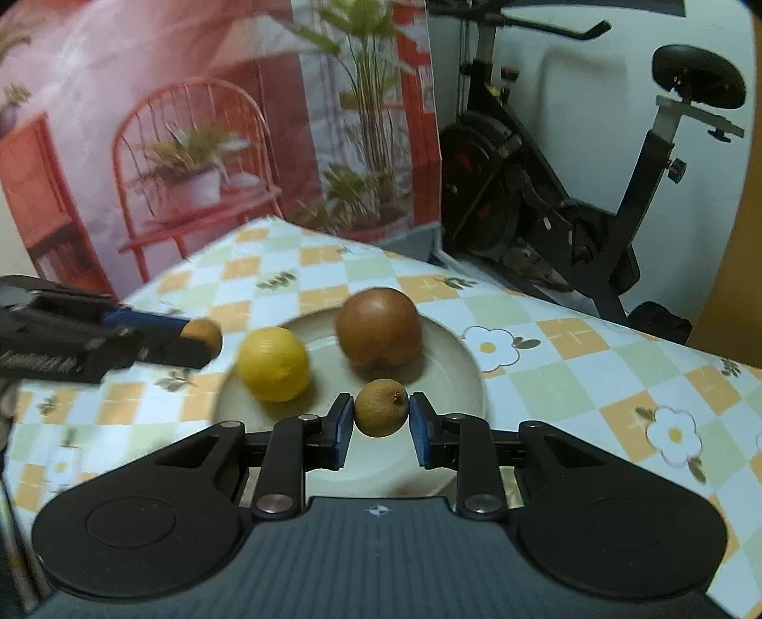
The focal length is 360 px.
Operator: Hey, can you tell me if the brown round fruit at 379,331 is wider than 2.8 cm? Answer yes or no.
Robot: yes
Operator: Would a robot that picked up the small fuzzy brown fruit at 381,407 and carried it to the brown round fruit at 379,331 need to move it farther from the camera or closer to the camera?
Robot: farther
